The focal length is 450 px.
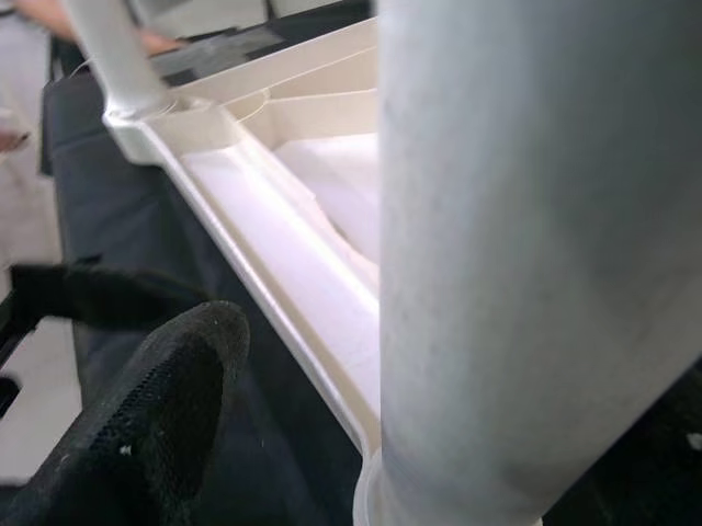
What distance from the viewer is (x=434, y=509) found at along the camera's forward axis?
0.073m

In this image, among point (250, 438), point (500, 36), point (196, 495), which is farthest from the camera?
point (250, 438)

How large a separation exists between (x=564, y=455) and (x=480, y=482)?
12mm

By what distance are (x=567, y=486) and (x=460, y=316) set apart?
36 mm

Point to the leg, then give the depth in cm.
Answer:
[527, 252], 4.3 cm

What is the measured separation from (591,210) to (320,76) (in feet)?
1.064

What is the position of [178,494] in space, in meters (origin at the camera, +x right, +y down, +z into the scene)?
(-0.024, 0.033, 0.061)

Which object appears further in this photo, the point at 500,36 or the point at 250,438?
the point at 250,438

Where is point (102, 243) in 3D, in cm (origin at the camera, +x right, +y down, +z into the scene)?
(-16.1, -0.9, 28.7)

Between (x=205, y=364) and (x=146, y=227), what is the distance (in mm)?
247

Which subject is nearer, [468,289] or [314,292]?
[468,289]

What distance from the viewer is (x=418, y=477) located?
2.75 inches

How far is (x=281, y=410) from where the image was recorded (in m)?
0.186

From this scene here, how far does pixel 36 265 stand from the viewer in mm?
157

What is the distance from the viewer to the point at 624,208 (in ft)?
0.132

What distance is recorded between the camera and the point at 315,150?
30.7 cm

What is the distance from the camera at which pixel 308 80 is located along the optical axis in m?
0.333

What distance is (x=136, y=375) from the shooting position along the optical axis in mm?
69
